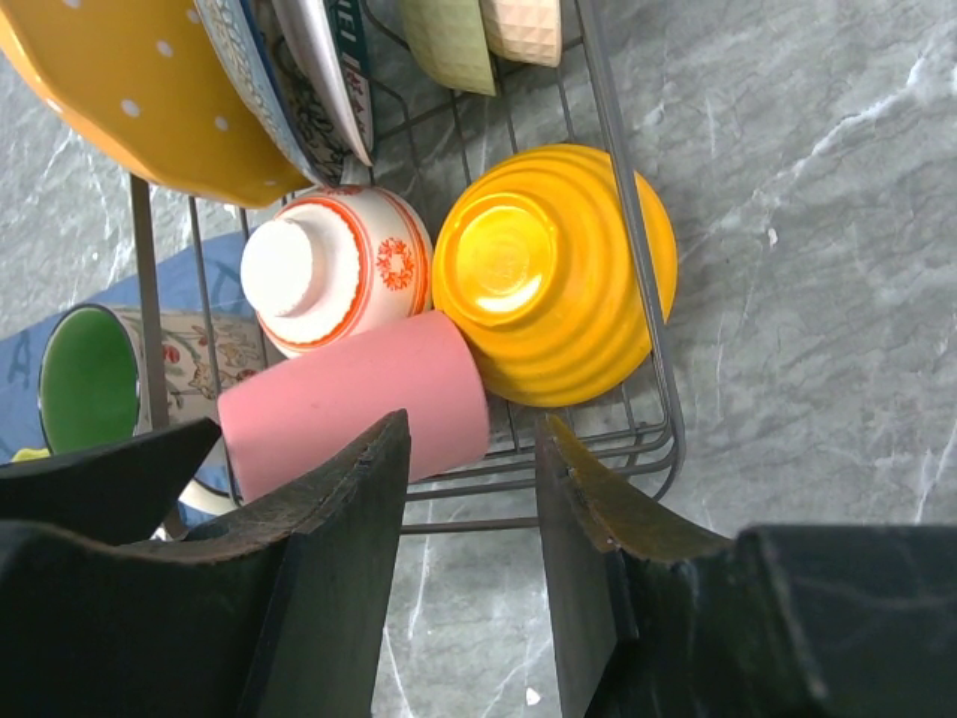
<question>To line up the gripper with the pink cup, which way, left or right, should the gripper be moved in the camera's view?</question>
<answer>left</answer>
<question>If a marble started at the pink cup and rolled straight toward the right edge of the photo, would it cross the photo's centre line?</question>
<answer>yes</answer>
